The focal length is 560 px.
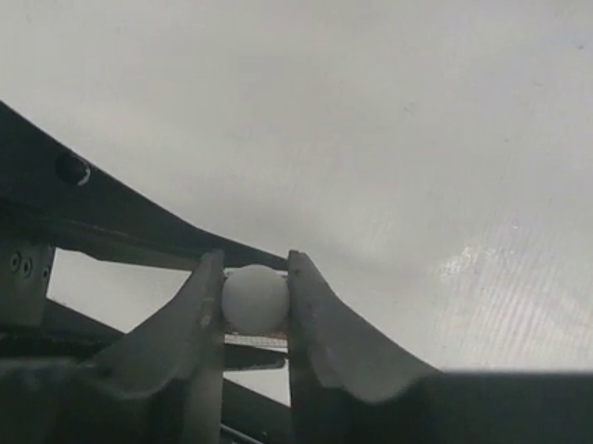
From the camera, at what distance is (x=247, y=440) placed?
0.40m

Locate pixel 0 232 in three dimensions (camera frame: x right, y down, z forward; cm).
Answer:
(-7.5, 0.3, 13.8)

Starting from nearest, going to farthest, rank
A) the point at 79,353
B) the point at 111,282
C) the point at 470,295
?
the point at 79,353 < the point at 470,295 < the point at 111,282

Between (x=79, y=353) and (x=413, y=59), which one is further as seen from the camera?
(x=413, y=59)

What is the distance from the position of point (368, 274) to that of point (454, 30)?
18.3cm

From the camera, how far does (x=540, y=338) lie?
1.217 ft

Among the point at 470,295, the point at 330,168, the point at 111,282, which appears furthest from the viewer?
the point at 111,282

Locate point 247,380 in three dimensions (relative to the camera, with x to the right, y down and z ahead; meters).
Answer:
(-0.036, 0.114, 0.408)

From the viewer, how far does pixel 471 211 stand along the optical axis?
15.19 inches

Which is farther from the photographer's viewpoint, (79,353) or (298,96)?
(298,96)

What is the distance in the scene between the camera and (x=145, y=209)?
0.14 metres

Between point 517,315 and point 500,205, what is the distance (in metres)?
0.07

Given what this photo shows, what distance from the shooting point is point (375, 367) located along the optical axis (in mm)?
78

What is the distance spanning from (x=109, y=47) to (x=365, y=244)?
0.27 m

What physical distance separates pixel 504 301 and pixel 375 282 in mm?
84

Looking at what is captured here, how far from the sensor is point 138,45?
0.45 meters

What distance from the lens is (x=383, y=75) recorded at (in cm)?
40.5

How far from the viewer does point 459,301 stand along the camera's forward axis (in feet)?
1.25

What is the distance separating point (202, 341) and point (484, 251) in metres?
0.32

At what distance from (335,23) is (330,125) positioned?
7.8cm

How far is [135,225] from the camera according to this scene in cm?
13.8

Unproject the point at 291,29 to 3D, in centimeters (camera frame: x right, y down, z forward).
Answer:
(-0.4, -14.7, 42.2)

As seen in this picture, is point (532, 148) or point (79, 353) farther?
point (532, 148)
